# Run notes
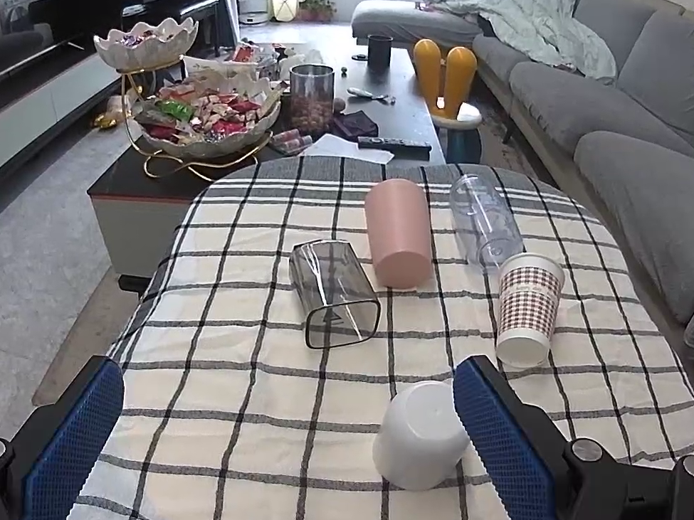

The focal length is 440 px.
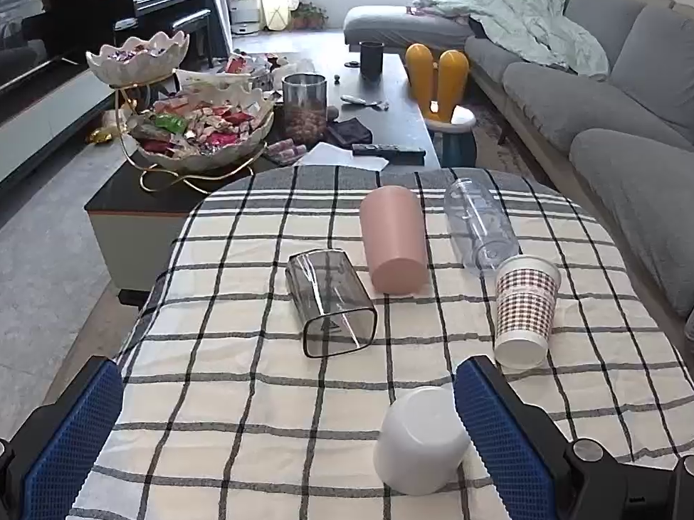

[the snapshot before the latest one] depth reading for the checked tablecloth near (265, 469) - 11.7in
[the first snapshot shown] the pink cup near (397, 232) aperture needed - 2.6in
